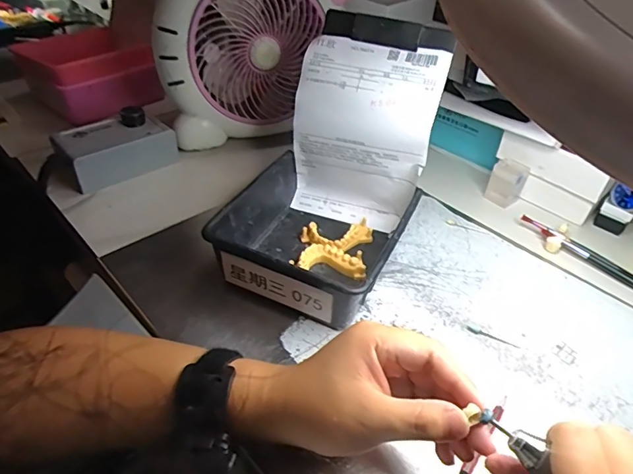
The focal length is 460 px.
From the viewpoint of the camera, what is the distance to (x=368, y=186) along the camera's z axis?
528 mm

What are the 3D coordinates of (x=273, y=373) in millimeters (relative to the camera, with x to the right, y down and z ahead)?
(-28, 90, 304)

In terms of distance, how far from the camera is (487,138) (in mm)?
652

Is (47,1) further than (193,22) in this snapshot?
Yes

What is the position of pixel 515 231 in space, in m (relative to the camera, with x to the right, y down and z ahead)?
(0.243, -0.007, 0.562)

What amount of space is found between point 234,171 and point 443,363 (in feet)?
1.590

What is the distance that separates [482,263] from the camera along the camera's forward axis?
0.504m

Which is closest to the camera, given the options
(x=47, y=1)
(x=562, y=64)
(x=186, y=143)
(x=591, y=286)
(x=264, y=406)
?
(x=562, y=64)

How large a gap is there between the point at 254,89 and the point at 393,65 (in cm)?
23.9

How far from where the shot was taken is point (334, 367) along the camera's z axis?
28.4 centimetres

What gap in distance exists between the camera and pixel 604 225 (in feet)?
1.853

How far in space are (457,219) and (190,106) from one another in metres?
0.379

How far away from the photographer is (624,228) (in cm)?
56.0

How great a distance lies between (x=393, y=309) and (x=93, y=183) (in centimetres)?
39.1

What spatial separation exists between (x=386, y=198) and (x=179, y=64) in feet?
1.013

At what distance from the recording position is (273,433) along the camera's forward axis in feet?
0.961

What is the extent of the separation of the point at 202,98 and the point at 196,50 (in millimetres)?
63

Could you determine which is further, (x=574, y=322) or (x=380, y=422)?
(x=574, y=322)

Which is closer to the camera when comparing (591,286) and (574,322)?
(574,322)

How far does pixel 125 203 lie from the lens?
0.600 m

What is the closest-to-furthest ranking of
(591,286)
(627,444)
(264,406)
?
(627,444), (264,406), (591,286)

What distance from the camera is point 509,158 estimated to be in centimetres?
59.7

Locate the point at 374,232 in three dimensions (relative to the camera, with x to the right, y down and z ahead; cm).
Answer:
(6.5, -0.5, 52.1)
